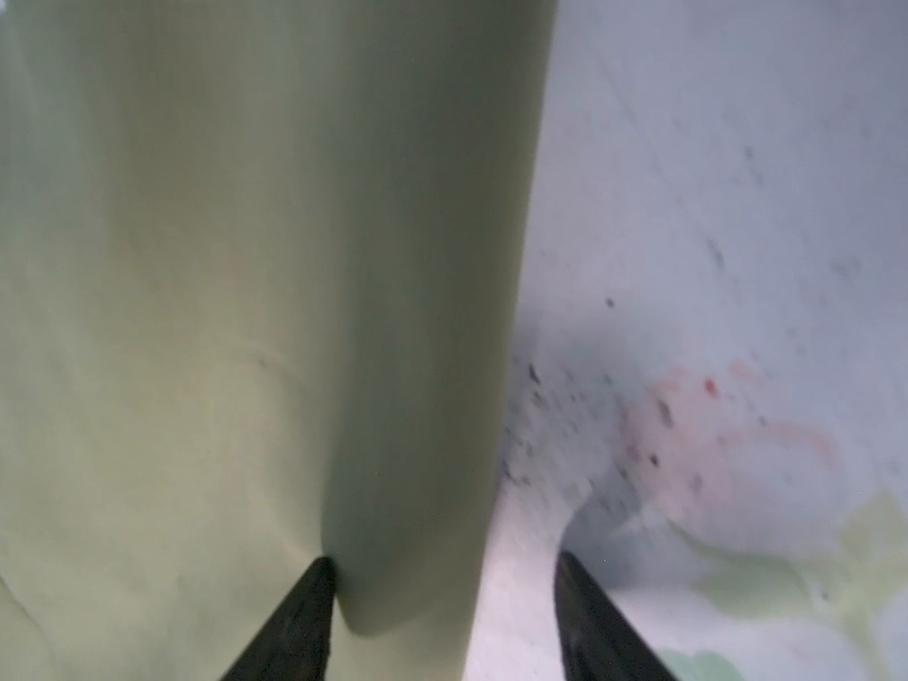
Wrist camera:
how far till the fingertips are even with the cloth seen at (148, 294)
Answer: Approx. 3.0cm.
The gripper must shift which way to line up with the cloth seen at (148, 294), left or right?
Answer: Left.
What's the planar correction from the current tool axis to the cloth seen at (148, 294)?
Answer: 7.4cm left; 5.6cm up.
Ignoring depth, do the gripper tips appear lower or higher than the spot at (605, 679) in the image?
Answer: Higher.
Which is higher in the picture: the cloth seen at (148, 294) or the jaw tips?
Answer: The cloth seen at (148, 294).
